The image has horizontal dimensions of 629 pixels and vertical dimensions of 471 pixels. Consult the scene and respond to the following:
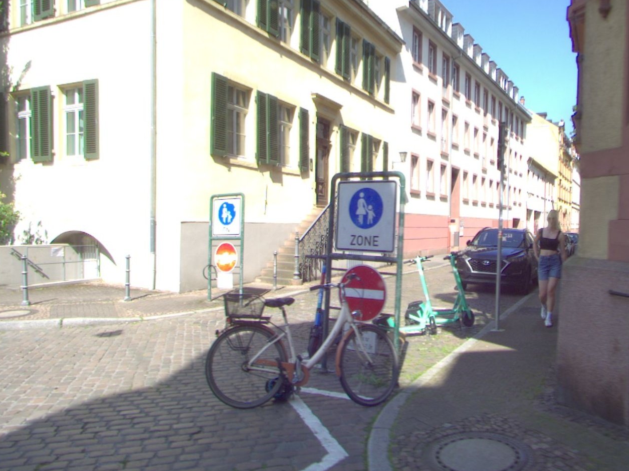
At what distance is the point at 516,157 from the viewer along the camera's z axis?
41.0 m

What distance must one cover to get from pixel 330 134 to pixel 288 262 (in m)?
5.31

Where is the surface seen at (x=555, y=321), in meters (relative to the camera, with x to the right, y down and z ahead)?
(4.05, 1.40, 7.90)

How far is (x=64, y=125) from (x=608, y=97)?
13.2 metres

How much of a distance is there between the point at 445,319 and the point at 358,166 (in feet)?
37.3

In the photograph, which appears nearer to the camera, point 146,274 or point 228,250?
point 228,250

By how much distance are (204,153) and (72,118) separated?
14.4ft

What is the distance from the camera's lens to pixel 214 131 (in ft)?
38.9

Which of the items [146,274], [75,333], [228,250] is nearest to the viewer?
[75,333]

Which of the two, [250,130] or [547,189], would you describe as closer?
[250,130]

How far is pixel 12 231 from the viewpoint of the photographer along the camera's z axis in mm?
13083

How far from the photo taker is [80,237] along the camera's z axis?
13.7m

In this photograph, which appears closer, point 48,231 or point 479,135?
point 48,231

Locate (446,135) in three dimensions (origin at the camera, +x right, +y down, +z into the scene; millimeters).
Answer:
(7430, -5366, 26983)

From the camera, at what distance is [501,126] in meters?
7.20

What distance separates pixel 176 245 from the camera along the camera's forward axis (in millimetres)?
11225

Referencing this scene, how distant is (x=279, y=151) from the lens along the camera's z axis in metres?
14.0

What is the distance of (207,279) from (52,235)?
472 centimetres

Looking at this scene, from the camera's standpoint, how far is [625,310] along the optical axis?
330cm

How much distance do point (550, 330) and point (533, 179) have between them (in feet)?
145

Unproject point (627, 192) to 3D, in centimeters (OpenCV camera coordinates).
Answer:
(231, -30, 343)

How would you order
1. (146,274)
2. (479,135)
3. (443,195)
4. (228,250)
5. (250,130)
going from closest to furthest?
(228,250) → (146,274) → (250,130) → (443,195) → (479,135)

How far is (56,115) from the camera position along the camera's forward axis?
13.4 m
